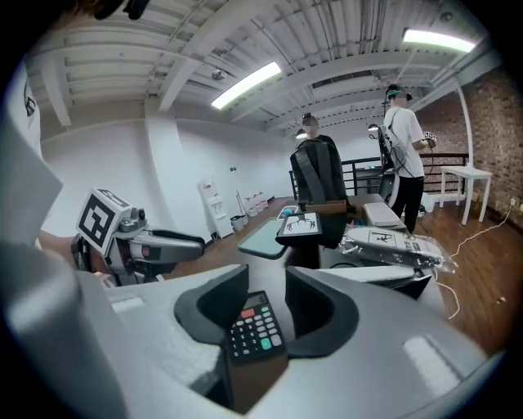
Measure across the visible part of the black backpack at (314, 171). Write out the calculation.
Physical size: about 28.6 cm
Edges: (294, 175), (342, 167)
Apparent size = sqrt((342 - 294)^2 + (175 - 167)^2) = 49 px
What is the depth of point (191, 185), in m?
2.027
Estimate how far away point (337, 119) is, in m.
4.021
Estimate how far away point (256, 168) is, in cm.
374.4
